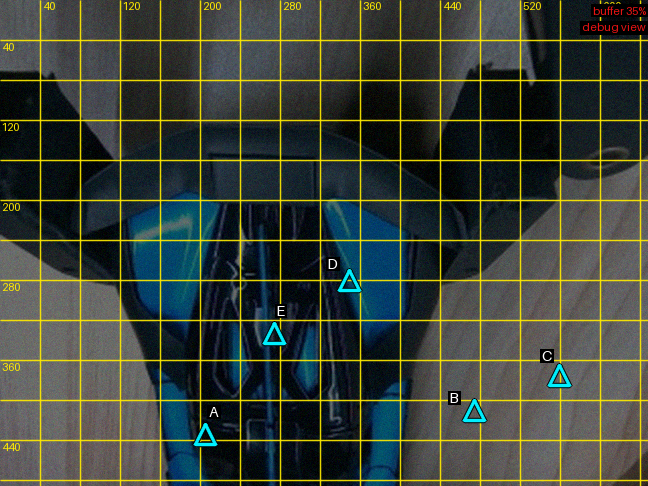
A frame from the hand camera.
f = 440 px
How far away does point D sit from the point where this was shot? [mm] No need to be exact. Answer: 80 millimetres or so.
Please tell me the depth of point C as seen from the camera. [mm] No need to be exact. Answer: About 130 millimetres.
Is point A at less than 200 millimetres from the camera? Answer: Yep.
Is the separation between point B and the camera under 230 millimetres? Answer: Yep.
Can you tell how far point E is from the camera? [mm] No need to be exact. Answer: Roughly 82 millimetres.
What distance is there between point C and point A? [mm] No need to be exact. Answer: They're about 101 millimetres apart.
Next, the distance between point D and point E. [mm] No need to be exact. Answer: About 17 millimetres.
